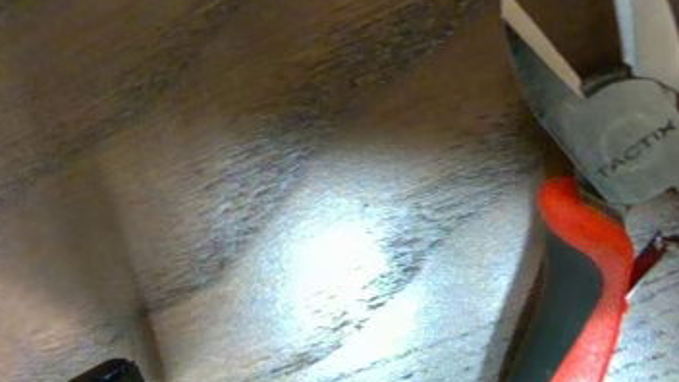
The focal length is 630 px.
The spot at pixel (0,251) and the spot at pixel (516,51) differ in depth, and the closer of them is the spot at pixel (516,51).
The spot at pixel (635,311) and the spot at pixel (514,8) differ in depth, and the closer of them is the spot at pixel (514,8).
The spot at pixel (340,201) and the spot at pixel (637,136) differ in depth, and the closer of them is the spot at pixel (637,136).
In camera coordinates, the spot at pixel (487,51) has a depth of 0.075 metres.
